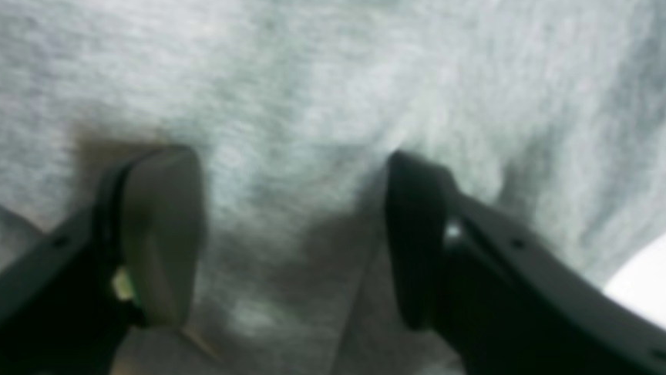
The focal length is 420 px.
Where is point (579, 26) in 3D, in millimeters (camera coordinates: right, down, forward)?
(63, -41, 117)

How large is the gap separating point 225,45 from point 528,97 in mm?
79

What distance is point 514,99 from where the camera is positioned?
117 millimetres

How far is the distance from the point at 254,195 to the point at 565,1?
0.093 meters

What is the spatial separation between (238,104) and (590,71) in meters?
0.092

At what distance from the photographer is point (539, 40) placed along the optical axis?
4.56 inches

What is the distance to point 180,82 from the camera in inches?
4.10

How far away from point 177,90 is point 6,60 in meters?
0.041

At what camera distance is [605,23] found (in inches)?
4.62

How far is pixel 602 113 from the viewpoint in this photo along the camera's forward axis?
0.119 metres

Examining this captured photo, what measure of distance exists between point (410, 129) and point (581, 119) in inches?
1.78

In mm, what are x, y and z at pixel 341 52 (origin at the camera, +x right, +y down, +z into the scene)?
(2, -33, 107)

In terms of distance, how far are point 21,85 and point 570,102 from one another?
0.455ft

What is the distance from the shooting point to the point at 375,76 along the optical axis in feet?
0.353

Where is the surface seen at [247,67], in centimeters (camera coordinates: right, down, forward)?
(-2.2, -3.0, 10.6)

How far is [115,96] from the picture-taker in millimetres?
100

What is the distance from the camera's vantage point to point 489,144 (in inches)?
4.64

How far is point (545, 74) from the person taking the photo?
0.382 ft
